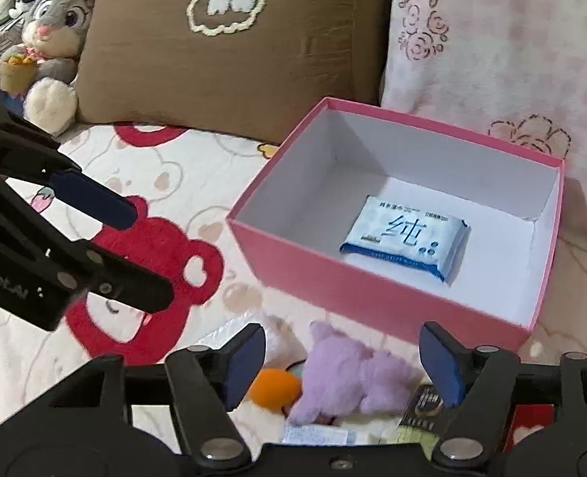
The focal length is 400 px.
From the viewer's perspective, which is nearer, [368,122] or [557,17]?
[557,17]

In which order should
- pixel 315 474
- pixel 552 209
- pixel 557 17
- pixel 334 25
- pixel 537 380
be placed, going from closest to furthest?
1. pixel 315 474
2. pixel 537 380
3. pixel 557 17
4. pixel 552 209
5. pixel 334 25

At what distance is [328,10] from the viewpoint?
39.7 cm

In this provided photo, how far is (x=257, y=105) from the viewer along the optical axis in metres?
0.507

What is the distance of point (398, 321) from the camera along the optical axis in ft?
1.110

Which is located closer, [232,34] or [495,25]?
[495,25]

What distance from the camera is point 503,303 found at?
0.355m

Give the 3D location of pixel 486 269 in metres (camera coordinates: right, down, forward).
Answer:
(0.197, 0.031, 0.385)

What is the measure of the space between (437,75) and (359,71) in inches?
3.81

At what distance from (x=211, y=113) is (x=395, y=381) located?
0.431m

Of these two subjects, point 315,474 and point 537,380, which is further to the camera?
point 537,380

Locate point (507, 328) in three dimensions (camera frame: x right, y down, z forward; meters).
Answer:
(0.153, 0.065, 0.260)

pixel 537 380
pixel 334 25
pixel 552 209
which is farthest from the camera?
pixel 334 25

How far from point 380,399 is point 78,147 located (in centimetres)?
65.5

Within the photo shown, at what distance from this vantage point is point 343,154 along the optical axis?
491mm

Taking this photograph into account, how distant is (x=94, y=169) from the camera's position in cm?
60.9

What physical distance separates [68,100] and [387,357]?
706 mm

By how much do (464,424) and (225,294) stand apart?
0.389 meters

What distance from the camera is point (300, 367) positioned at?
14.62 inches

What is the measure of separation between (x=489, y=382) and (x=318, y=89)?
1.416 ft

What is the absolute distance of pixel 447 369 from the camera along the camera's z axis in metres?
0.102

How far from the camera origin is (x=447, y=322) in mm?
297

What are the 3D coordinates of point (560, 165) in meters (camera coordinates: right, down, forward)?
(0.260, -0.074, 0.335)
